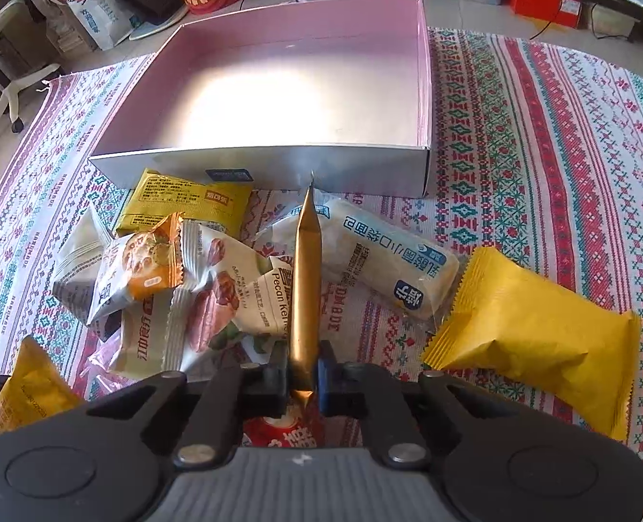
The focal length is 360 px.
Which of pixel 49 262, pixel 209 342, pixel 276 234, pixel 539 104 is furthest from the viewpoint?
pixel 49 262

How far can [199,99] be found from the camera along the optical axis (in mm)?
304

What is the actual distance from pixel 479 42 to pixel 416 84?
4.14 inches

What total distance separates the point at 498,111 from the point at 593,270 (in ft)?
0.462

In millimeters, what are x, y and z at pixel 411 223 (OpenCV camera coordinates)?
(54, -23, 211)

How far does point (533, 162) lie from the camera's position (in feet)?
0.704

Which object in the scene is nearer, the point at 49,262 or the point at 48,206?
the point at 49,262

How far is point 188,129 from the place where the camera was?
11.32 inches

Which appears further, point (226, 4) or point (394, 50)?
point (226, 4)

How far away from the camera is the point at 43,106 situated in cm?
39.5

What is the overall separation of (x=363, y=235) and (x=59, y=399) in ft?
0.687

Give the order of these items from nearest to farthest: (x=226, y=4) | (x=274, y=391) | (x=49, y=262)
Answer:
(x=274, y=391) < (x=49, y=262) < (x=226, y=4)

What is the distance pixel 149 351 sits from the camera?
6.49 inches

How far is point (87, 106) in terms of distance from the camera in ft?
1.180

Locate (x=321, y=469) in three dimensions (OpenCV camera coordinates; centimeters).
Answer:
(0.0, 3.4, 5.2)

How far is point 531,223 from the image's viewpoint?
7.77 inches

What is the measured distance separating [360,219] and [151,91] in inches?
10.03

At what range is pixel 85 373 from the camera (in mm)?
211

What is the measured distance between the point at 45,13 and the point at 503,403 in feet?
6.314

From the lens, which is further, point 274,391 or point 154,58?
point 154,58

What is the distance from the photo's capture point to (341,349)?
0.613ft

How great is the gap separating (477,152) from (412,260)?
111mm

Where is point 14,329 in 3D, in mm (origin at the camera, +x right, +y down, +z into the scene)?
(-287, 64, 239)
